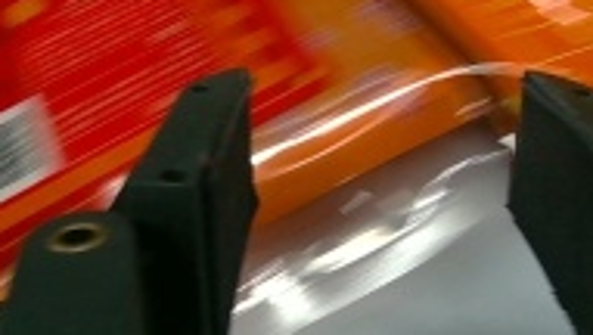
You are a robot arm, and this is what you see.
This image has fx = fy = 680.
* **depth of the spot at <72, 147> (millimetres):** 151
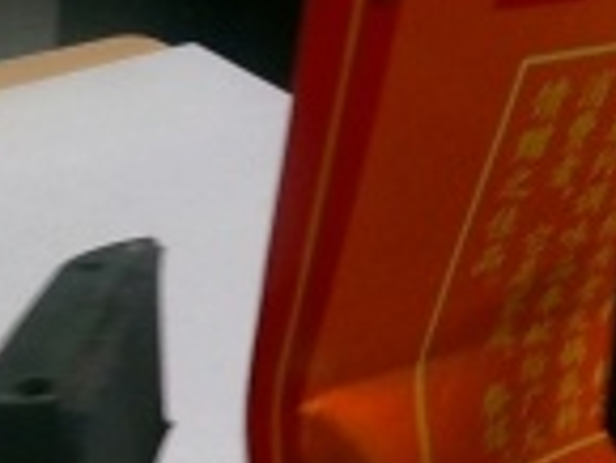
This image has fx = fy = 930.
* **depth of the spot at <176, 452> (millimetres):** 333
